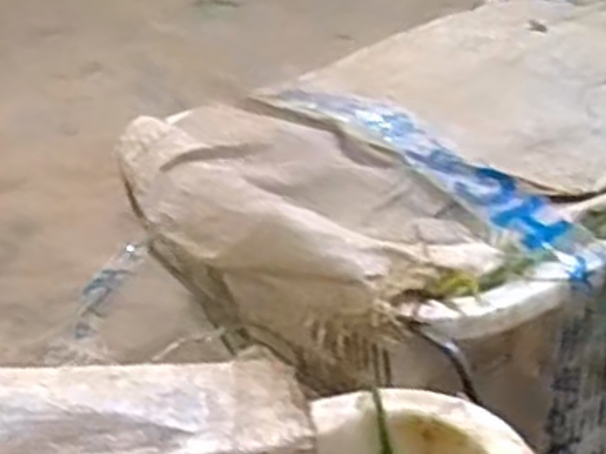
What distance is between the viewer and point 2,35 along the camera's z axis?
246.7cm

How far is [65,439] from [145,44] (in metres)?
2.084

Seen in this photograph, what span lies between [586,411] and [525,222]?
0.598 ft

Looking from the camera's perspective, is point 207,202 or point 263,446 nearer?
point 263,446

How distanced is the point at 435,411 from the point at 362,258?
12.2 cm

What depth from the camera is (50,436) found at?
1.808 ft

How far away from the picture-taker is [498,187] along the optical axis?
2.446 feet

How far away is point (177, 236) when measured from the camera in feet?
2.613

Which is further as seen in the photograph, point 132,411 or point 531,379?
point 531,379

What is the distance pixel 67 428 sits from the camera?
552mm

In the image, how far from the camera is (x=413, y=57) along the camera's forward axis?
100.4 centimetres

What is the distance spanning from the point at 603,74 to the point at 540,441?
1.146 feet

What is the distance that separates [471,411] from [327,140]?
31.2cm

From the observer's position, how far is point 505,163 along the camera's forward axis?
77.3cm

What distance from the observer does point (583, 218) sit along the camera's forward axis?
720mm

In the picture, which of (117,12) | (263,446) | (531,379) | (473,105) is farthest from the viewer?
(117,12)

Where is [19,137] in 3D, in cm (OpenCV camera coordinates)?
(-62.7, -19.9, 217.2)

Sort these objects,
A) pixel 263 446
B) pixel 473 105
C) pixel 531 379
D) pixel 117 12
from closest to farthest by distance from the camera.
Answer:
pixel 263 446 < pixel 531 379 < pixel 473 105 < pixel 117 12

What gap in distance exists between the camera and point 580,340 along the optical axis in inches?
28.97

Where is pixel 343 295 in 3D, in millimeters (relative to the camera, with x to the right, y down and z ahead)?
(27, 46, 668)

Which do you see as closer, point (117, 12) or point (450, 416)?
point (450, 416)

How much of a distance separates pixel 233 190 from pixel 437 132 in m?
0.172

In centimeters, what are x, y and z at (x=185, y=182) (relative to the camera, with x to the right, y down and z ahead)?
(-9.4, -3.6, 79.3)
